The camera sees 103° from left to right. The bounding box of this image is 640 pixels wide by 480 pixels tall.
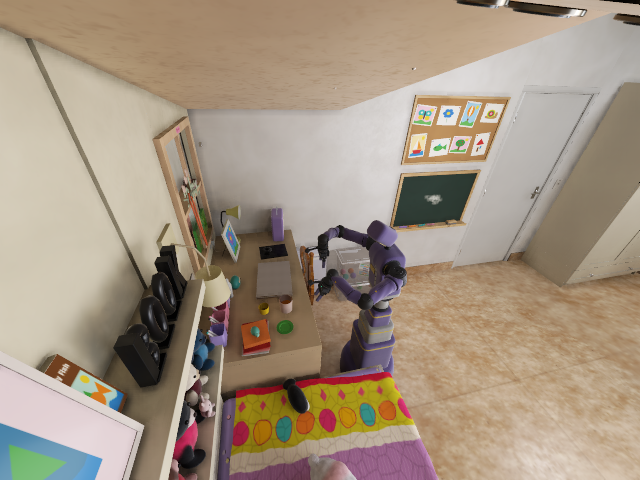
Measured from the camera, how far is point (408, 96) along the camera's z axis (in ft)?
6.666

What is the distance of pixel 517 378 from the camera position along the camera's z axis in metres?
2.137

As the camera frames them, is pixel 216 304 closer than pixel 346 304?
Yes

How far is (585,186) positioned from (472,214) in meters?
1.183

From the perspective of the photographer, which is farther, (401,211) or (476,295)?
(476,295)

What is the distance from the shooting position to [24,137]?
511 millimetres

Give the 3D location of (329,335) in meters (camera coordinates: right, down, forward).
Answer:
(0.090, 0.908, 2.426)

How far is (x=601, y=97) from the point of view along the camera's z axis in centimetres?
244.1

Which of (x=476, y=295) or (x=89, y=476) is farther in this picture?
(x=476, y=295)

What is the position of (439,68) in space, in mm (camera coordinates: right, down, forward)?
(388, -557, 828)

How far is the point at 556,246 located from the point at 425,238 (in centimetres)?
166.2

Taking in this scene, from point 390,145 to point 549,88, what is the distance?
1.521 m

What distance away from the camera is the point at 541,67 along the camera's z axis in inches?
84.61

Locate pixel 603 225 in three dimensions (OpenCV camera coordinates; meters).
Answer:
(2.934, -0.150, 2.641)

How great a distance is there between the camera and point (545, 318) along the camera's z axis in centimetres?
268.5

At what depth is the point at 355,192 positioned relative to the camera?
239.5cm

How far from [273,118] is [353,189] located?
3.019ft

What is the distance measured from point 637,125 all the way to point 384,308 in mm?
2976

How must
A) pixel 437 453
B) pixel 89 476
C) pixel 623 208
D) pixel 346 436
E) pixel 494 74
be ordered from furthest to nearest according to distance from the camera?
pixel 623 208
pixel 494 74
pixel 437 453
pixel 346 436
pixel 89 476

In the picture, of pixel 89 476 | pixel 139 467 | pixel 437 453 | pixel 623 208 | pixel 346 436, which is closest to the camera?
pixel 89 476

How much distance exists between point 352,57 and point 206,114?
1.452 m

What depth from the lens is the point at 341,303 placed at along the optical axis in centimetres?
276.7

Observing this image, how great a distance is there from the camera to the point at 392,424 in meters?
1.339
